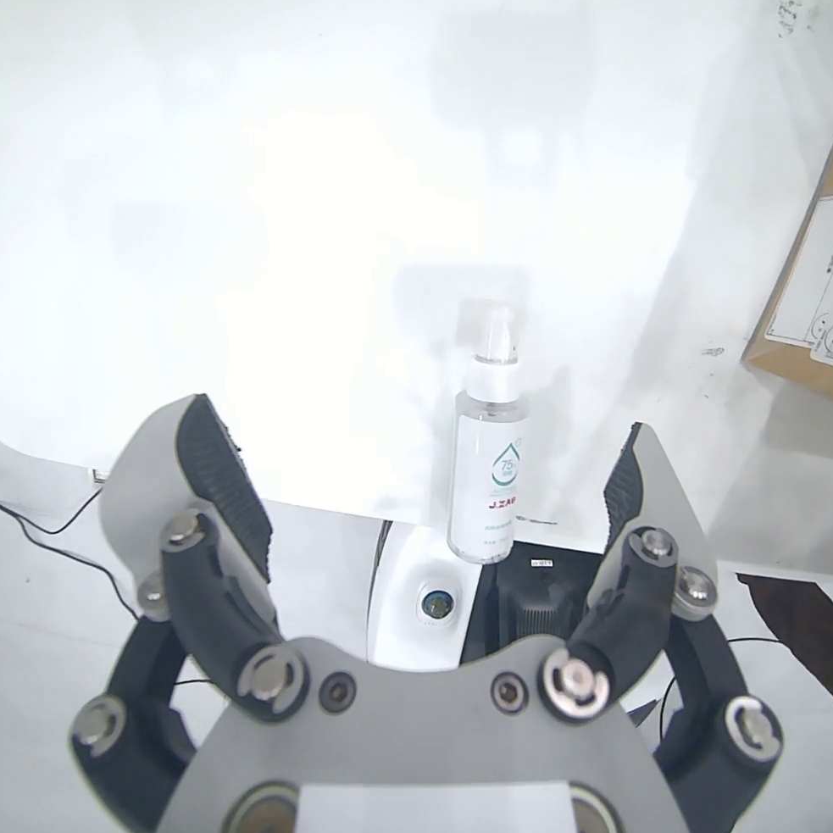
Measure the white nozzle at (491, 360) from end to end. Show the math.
Actual size ≈ 4.4 cm
Edge pixels: (490, 311), (493, 402)
Size in the image = √((493 - 490)² + (402 - 311)²) = 91 px
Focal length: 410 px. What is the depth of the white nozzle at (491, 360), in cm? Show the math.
Distance from the camera = focal length · actual size / size in the image = 410 · 4.4 / 91 = 19.8 cm
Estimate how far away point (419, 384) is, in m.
0.229
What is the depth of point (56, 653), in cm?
106.2
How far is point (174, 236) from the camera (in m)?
0.196
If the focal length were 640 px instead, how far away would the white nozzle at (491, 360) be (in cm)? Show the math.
Distance from the camera = focal length · actual size / size in the image = 640 · 4.4 / 91 = 30.9 cm
